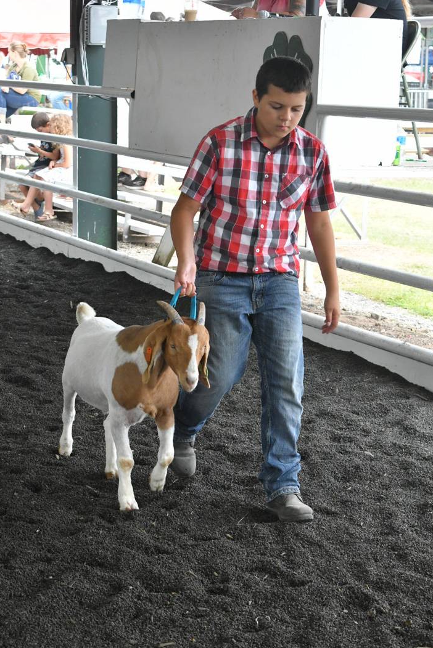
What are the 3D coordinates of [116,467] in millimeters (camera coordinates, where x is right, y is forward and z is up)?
(-396, 3462, -569)

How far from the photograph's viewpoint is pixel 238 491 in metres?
3.42

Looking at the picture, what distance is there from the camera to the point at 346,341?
531 cm

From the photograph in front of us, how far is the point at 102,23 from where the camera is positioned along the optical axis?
7.60m

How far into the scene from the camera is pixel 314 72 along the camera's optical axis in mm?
5277

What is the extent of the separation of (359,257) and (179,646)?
706cm

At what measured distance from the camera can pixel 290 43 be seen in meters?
5.43

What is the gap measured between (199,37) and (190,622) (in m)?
4.66

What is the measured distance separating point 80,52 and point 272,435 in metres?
5.56

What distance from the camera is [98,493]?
3345mm

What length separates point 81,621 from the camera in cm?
250

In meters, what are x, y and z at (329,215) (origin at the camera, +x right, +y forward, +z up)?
(0.42, 3.25, 0.40)

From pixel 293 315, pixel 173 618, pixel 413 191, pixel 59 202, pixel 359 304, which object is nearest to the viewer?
pixel 173 618

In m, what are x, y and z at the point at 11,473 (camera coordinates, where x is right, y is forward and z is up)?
(-0.82, 3.51, -0.60)

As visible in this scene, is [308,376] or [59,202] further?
[59,202]

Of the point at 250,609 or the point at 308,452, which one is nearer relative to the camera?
the point at 250,609

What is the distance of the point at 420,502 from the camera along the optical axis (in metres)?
3.40

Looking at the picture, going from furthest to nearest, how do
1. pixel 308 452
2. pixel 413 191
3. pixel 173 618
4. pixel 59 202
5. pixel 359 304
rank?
pixel 59 202 > pixel 359 304 > pixel 413 191 > pixel 308 452 > pixel 173 618

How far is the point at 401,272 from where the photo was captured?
4.92 m

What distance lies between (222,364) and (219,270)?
1.12ft

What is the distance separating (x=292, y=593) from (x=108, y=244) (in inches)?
225

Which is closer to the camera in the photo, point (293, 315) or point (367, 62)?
point (293, 315)

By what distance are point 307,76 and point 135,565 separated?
168 centimetres
